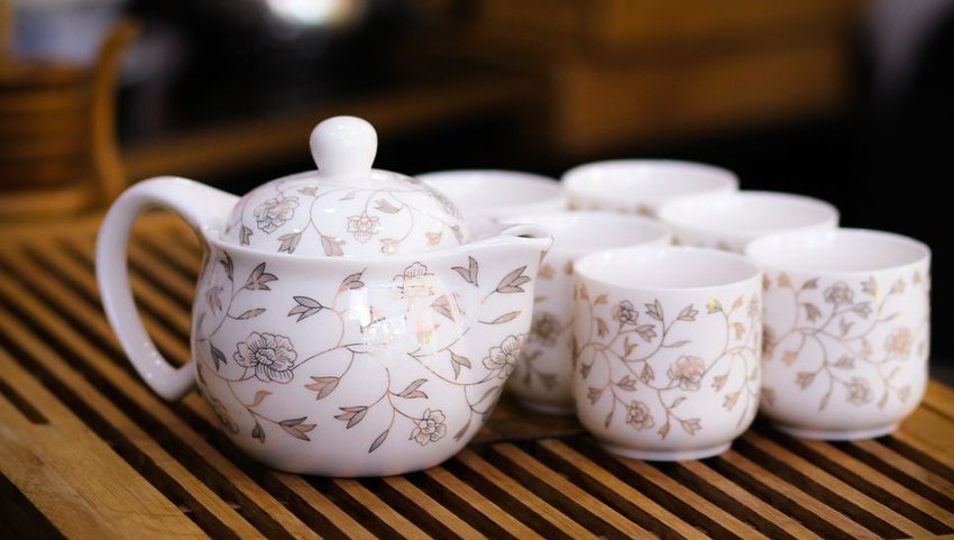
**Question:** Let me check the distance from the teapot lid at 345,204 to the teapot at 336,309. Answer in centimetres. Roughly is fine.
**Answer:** ~4 centimetres

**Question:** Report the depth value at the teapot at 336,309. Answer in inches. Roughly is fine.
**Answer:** ~29 inches

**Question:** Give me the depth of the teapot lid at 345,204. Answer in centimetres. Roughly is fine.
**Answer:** ~74 centimetres

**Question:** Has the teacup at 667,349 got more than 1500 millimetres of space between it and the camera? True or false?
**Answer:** False

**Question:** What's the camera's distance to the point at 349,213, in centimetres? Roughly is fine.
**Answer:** ~73 centimetres

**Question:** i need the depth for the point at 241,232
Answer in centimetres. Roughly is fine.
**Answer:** ~74 centimetres

